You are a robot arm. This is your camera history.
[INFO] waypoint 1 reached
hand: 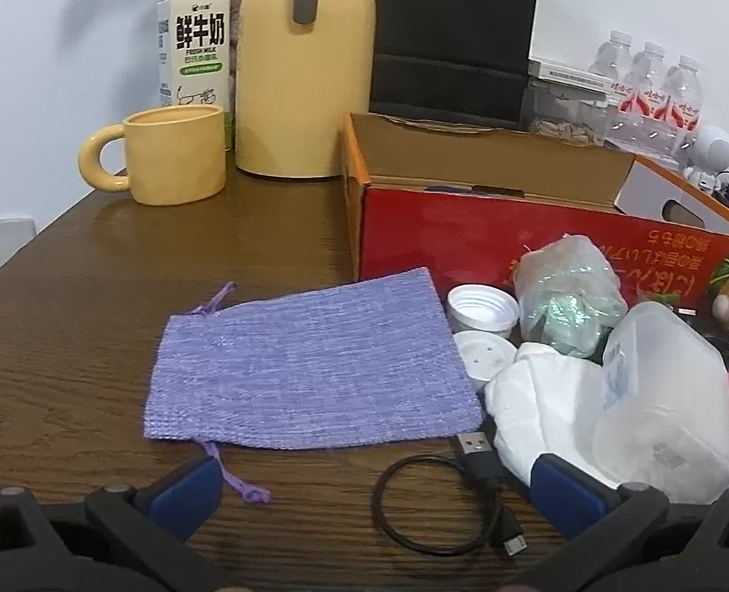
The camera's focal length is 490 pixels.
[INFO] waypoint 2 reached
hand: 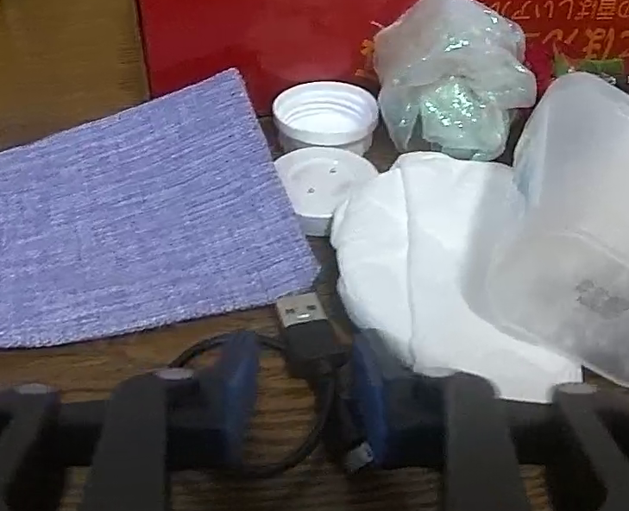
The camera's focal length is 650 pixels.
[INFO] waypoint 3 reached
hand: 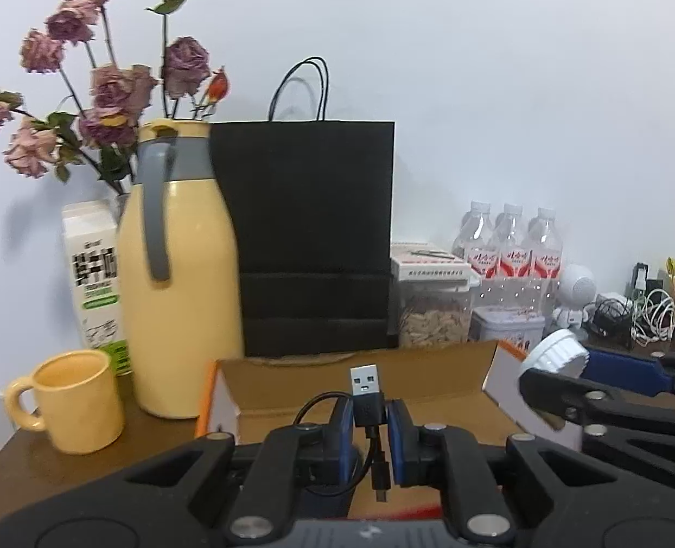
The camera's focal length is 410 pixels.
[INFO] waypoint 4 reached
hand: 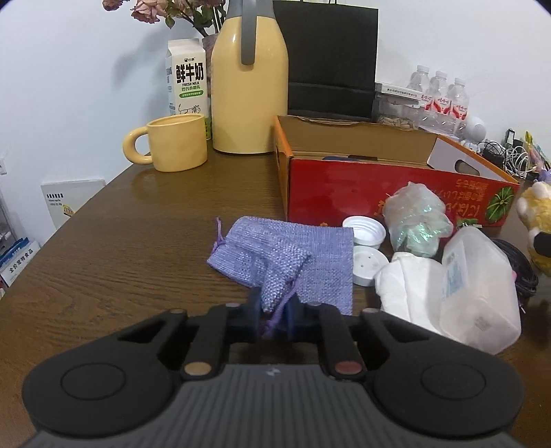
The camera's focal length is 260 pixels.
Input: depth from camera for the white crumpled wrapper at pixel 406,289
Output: Approx. 160mm.
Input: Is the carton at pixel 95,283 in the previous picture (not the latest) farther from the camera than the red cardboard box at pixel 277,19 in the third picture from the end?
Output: Yes.
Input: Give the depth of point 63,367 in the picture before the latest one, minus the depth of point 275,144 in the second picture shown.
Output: 115mm.
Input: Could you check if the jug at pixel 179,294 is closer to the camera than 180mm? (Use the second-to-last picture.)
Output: No.
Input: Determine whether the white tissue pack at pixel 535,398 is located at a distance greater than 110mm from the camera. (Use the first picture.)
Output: Yes.
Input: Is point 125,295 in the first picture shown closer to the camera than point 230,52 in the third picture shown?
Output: Yes.
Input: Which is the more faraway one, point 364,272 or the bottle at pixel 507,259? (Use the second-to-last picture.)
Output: The bottle at pixel 507,259.
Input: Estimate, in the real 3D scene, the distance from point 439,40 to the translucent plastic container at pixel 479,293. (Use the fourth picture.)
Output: Approx. 730mm.
